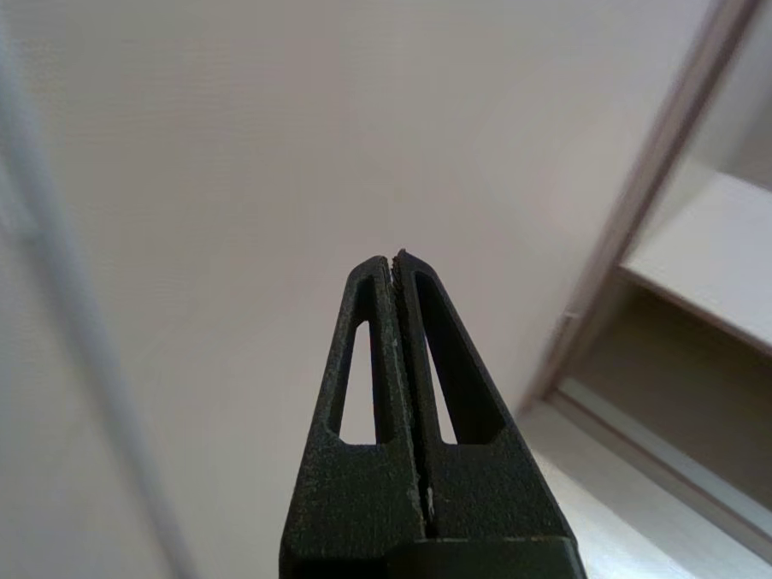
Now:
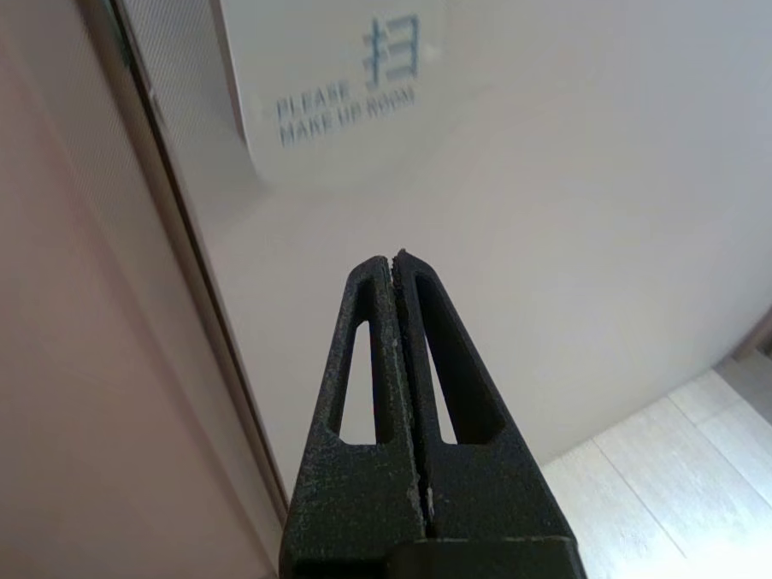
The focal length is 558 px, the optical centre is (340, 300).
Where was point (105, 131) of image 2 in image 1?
out of view
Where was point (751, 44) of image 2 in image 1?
[459, 195]
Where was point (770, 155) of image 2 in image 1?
[505, 269]
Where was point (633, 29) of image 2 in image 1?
[325, 220]
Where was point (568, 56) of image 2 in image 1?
[249, 271]
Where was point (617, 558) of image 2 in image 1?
out of view
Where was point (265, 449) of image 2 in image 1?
out of view
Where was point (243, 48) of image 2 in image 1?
out of view
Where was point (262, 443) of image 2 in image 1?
out of view
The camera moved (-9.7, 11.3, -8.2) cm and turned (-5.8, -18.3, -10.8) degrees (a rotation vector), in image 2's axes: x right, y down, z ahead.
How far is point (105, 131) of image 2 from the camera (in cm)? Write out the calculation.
In image 1: out of view, so can't triangulate
Estimated depth ~ 29.3 cm
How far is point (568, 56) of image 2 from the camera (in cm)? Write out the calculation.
In image 1: (249, 271)
Lens distortion: small
Corrected for the turn = (249, 271) rotated by (5.8, 18.3, 10.8) degrees = (440, 214)
Disparity in y = 214 - 56 = 158 px
Pixels from centre = 214 - 300 = -86 px
Depth = (focal length * move down - pixels from centre * move ahead) / disparity = (558 * 11.3 - (-86) * (-8.2)) / 158 = (6305.4 - 705.2) / 158 = 5600.2 / 158 = 35.4 cm
